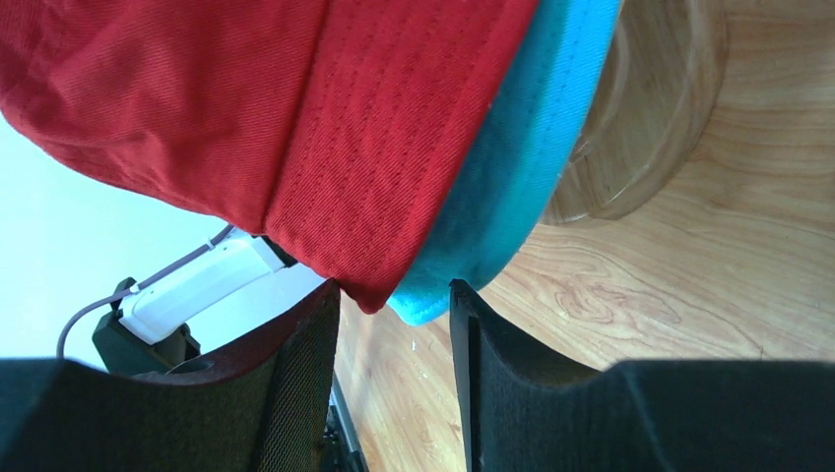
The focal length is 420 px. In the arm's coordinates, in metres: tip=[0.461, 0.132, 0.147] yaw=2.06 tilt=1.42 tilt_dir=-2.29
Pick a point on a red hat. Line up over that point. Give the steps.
Red hat: at (283, 113)
Going straight down, the gripper lands at: (418, 290)
Error right in the image: about 0.031 m (as if seen from straight overhead; perspective puts the point's pixel left of the landing spot)
Error up in the image: about 0.040 m
Image right, in the arm's axes = (cos(yaw), sin(yaw)) = (cos(2.06), sin(2.06)) = (-0.470, 0.883)
Image up, in the arm's axes = (-sin(yaw), cos(yaw)) = (-0.883, -0.470)
Move = error right * image right + error up * image up = 0.031 * (-0.470, 0.883) + 0.040 * (-0.883, -0.470) = (-0.050, 0.009) m
Target = tip + move = (0.461, 0.132) + (-0.050, 0.009) = (0.411, 0.141) m
Length of the move = sqrt((-0.050)^2 + 0.009^2) = 0.051 m
Lined up to begin with (within 0.02 m)? 0.051 >= 0.02, so no
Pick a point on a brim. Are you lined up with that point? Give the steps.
Brim: at (517, 157)
Going straight down, the gripper lands at: (418, 290)
Error right in the image: about 0.057 m
Error up in the image: about 0.025 m
Image right, in the arm's axes = (cos(yaw), sin(yaw)) = (cos(2.06), sin(2.06)) = (-0.470, 0.883)
Image up, in the arm's axes = (-sin(yaw), cos(yaw)) = (-0.883, -0.470)
Move = error right * image right + error up * image up = 0.057 * (-0.470, 0.883) + 0.025 * (-0.883, -0.470) = (-0.049, 0.039) m
Target = tip + move = (0.461, 0.132) + (-0.049, 0.039) = (0.412, 0.171) m
Length of the move = sqrt((-0.049)^2 + 0.039^2) = 0.063 m
Lined up (within 0.02 m)? 0.063 >= 0.02, so no
